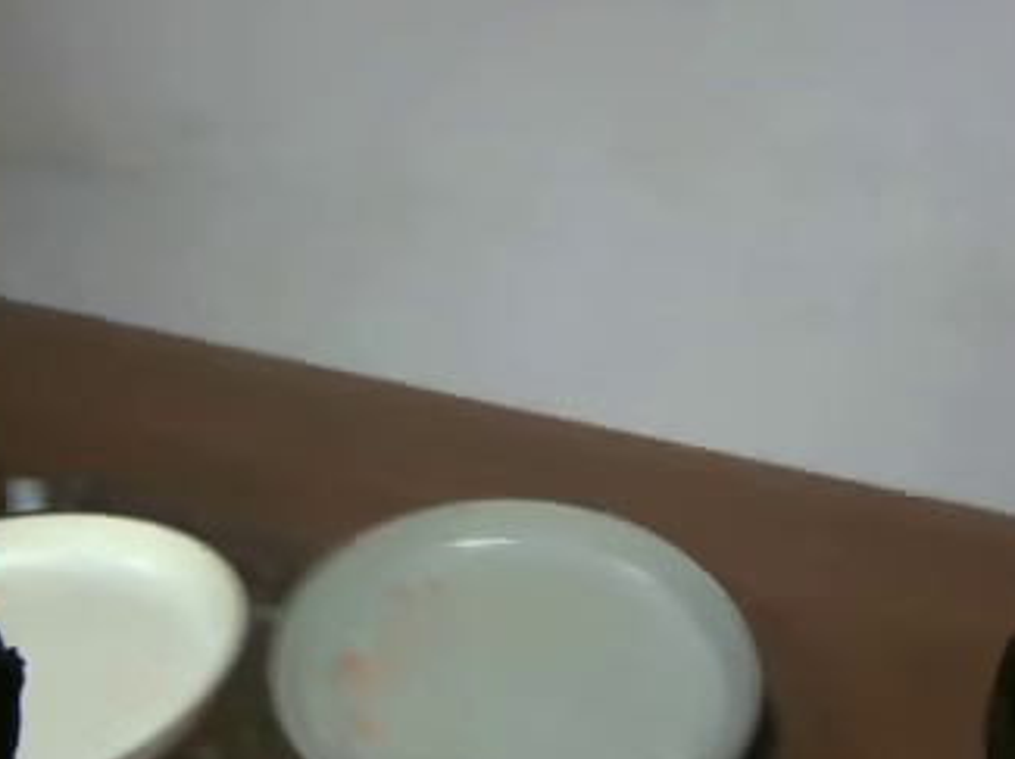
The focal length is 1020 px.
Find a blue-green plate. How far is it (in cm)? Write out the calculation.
Position in the image: (513, 679)
Edges: (270, 682), (763, 682)
Span in pixels = 763 - 270 = 493 px
Actual span ~ 19.6 cm
Depth = focal length * actual span / span in pixels = 1020 * 19.6 / 493 = 40.6 cm
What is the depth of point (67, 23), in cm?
76.1
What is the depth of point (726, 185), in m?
0.610
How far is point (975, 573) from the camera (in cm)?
53.1
